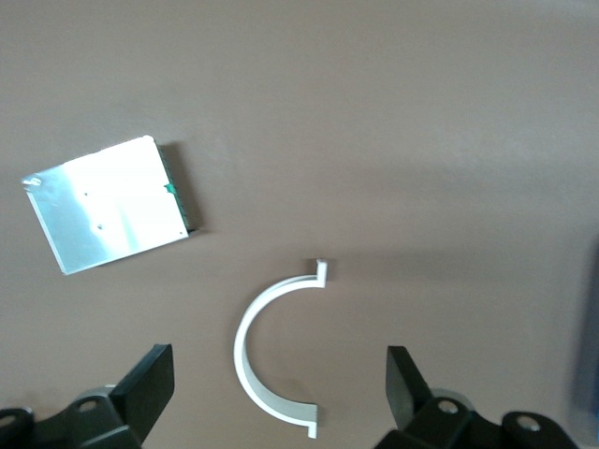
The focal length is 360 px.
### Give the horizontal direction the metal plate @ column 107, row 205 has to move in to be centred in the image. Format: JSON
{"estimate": "right"}

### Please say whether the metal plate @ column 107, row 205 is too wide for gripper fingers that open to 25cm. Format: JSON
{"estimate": false}

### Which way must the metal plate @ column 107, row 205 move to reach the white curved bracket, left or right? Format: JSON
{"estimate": "right"}

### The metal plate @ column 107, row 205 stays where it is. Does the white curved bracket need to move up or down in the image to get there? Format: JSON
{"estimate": "up"}

